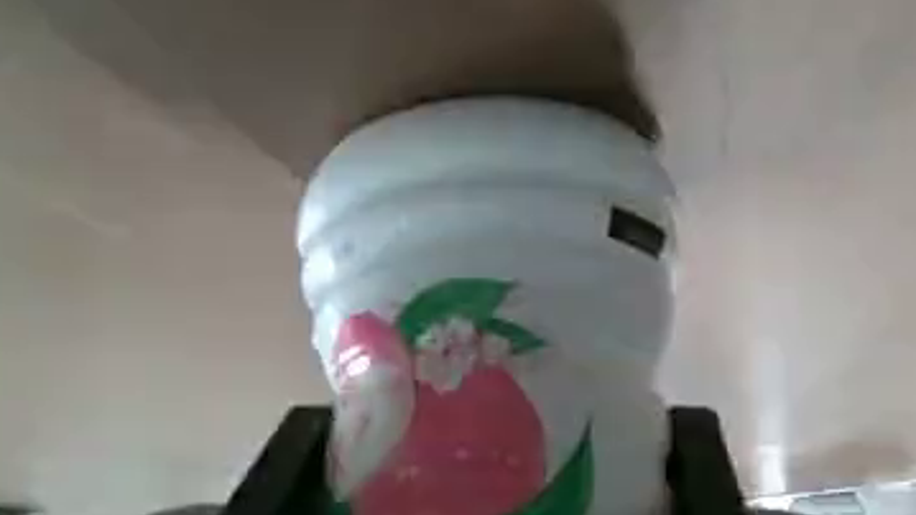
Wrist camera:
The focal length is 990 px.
### What is the Euclidean distance from the gripper fingertips to the bottle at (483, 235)? (Unit: mm) No need to be exact. Tell me briefly.
42 mm.

